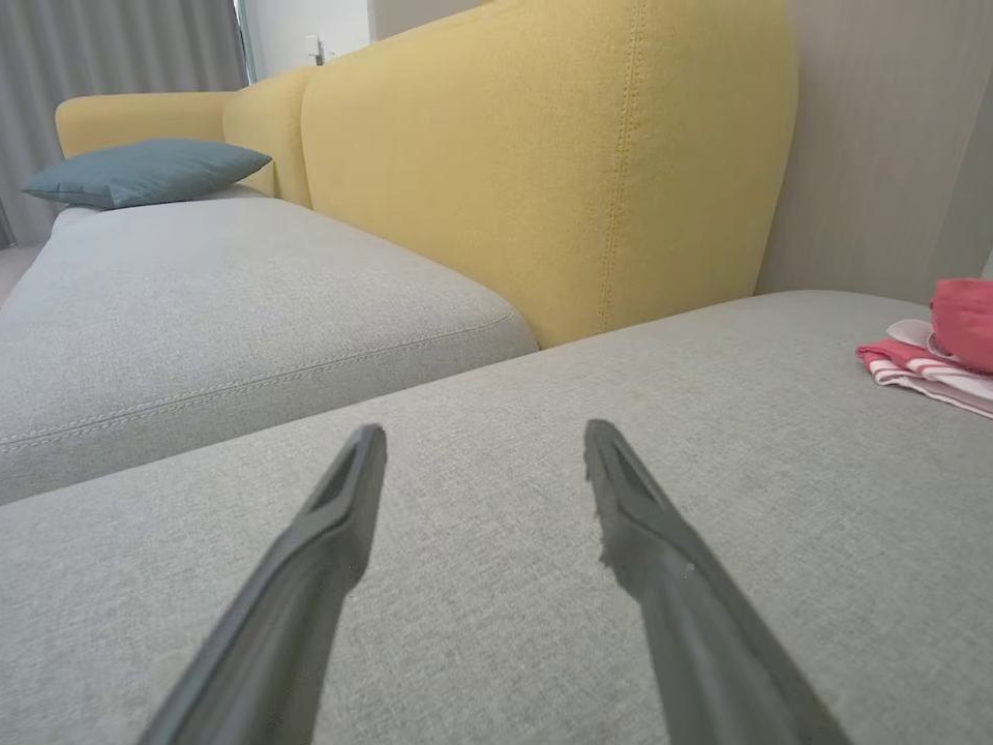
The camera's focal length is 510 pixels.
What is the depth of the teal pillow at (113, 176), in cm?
135.5
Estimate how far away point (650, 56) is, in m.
0.46
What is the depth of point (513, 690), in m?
0.14
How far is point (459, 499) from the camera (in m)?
0.21
